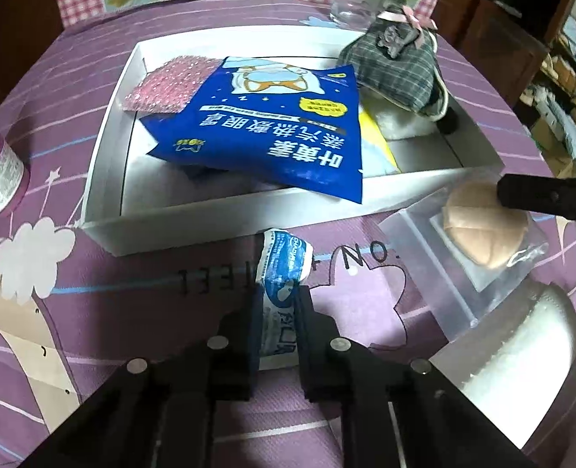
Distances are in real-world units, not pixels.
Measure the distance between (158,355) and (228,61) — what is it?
19.5 cm

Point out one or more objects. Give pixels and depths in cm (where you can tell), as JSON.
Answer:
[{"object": "blue pouch", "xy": [272, 138], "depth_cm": 11.7}, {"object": "pink sparkly cloth", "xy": [168, 84], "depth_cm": 14.6}, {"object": "white padded pack", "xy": [531, 349]}, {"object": "white tray", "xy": [108, 159], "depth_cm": 12.1}, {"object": "beige puff", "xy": [483, 233], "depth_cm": 11.4}]

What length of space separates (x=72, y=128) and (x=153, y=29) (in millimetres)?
226

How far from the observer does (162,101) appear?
0.141 m

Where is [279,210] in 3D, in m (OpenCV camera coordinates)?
(-0.004, -0.011, 0.123)

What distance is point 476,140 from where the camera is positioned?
0.543 ft

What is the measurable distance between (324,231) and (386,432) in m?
0.114

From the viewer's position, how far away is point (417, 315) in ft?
0.438

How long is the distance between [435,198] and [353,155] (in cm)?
5.8

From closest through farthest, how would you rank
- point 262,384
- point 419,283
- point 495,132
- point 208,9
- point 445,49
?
1. point 262,384
2. point 419,283
3. point 495,132
4. point 208,9
5. point 445,49

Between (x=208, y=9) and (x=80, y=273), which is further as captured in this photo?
(x=208, y=9)

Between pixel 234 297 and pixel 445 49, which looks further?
pixel 445 49

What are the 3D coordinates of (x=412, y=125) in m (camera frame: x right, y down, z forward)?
(0.091, -0.077, 0.164)

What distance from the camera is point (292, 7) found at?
1.056ft

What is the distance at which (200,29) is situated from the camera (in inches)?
10.32

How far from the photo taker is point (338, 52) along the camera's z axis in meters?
0.234

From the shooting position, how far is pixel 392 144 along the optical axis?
0.595ft

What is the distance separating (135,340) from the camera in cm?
11.2
